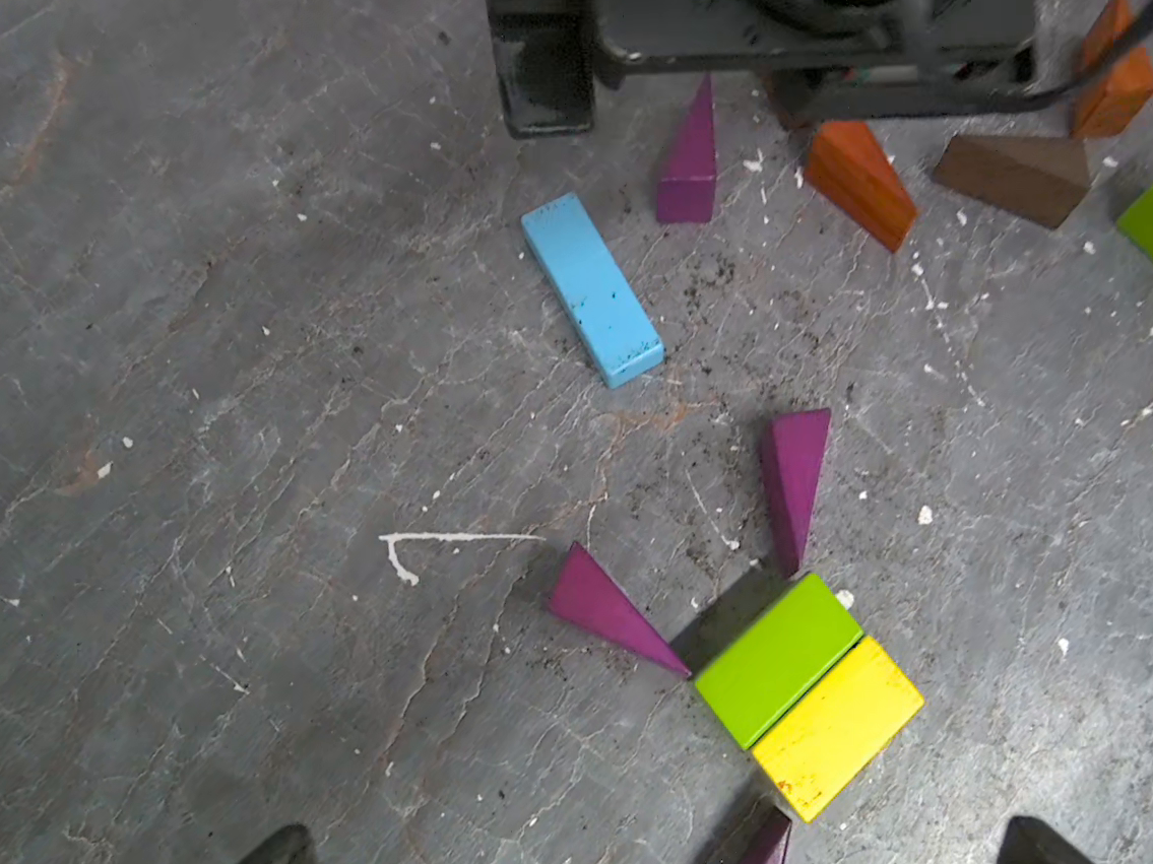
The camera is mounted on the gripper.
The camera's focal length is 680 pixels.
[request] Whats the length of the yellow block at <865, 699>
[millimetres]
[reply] 58
